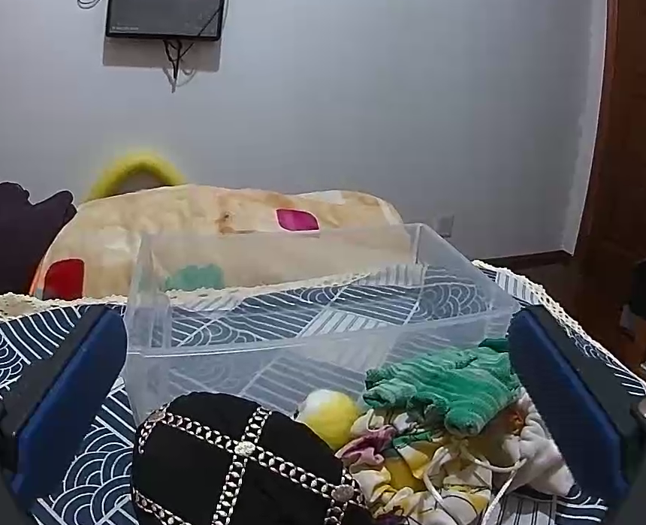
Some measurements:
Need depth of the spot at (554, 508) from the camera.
21.6 cm
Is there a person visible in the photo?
No, there is no person visible in the photo.
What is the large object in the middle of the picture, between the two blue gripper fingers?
A clear plastic container
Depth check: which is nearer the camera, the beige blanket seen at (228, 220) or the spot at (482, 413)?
The spot at (482, 413)
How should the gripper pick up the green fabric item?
Pinch a raised fold and lift gently.
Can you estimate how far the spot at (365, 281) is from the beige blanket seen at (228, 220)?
44.8 cm
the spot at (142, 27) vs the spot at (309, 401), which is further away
The spot at (142, 27)
